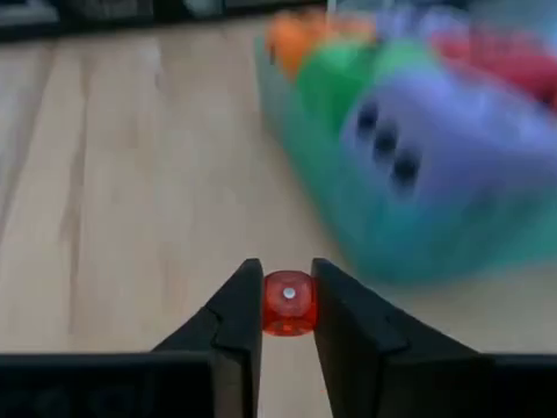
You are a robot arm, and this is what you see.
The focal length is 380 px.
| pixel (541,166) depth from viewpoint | 16.7 cm. |
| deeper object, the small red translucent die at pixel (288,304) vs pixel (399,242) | Pixel (399,242). |
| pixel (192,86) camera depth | 41.9 cm. |
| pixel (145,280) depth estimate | 20.2 cm. |
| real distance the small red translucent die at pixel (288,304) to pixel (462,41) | 25.5 cm. |
